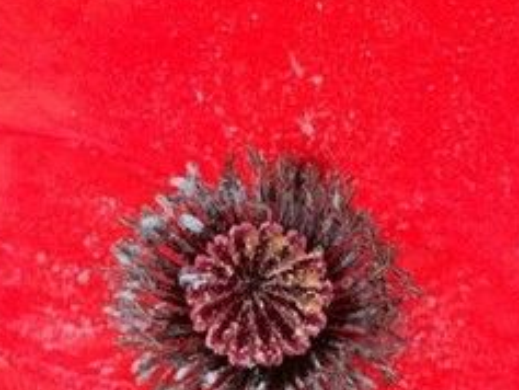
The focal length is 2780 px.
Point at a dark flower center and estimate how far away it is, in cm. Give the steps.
Pixel: (259, 301)
Edges: (117, 274), (399, 327)
Span in pixels = sqrt((399 - 117)**2 + (327 - 274)**2) = 287 px
Actual span ~ 1.9 cm
Depth = focal length * actual span / span in pixels = 2780 * 1.9 / 287 = 18.4 cm
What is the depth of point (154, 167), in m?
0.190
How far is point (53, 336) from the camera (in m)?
0.189
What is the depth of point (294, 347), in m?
0.188
